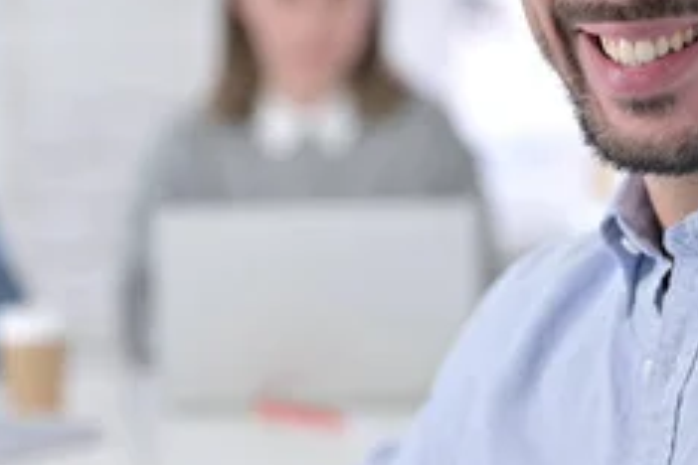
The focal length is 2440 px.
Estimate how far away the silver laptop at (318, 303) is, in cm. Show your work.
Edge pixels: (151, 301), (480, 295)
Actual size: about 35.1 cm
Size in pixels = sqrt((480 - 151)^2 + (301 - 295)^2) = 329 px
Distance = focal length * actual size / size in pixels = 2440 * 35.1 / 329 = 260.3 cm
